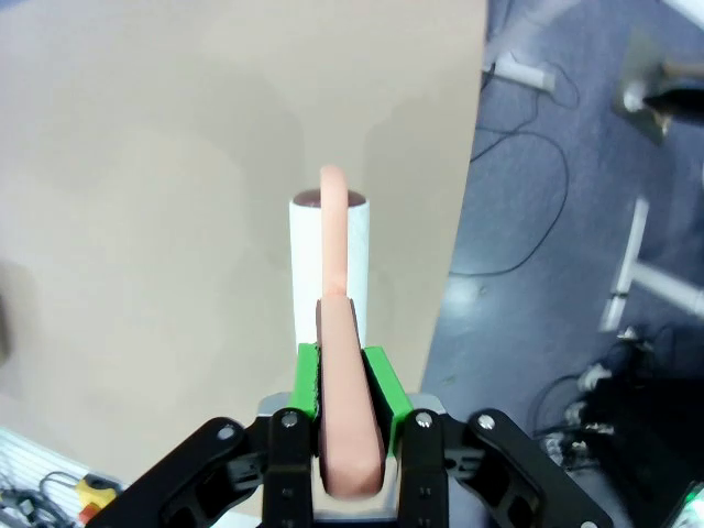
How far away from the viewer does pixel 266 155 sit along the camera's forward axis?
0.333 meters

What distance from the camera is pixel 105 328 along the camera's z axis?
1.216 feet

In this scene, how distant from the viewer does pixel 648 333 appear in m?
1.385

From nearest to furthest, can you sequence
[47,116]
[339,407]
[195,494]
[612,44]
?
[195,494]
[339,407]
[47,116]
[612,44]

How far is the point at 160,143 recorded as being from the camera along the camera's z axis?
32.8 centimetres

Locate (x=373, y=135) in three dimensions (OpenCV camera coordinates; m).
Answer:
(0.017, -0.116, 0.331)

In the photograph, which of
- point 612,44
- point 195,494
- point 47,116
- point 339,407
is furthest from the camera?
point 612,44

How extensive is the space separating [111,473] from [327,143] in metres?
0.493

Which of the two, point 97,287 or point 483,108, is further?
point 483,108

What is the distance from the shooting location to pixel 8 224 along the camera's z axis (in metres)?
0.343

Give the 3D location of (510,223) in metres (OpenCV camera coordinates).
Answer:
(0.533, -0.158, 1.274)

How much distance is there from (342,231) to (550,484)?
14.5 cm

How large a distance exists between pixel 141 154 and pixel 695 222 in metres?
1.927

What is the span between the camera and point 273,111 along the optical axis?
0.324 metres

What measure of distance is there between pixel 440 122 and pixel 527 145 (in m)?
1.058

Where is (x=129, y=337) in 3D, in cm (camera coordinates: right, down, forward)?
(-23.7, 7.0, 37.3)

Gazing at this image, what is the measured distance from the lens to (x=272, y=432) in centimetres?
10.4

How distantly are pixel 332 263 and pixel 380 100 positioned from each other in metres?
0.195

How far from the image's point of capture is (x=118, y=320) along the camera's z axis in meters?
0.369

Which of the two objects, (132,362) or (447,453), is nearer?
(447,453)

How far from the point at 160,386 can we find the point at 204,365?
0.211 feet

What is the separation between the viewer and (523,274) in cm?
131.8

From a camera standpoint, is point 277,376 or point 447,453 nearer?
point 447,453
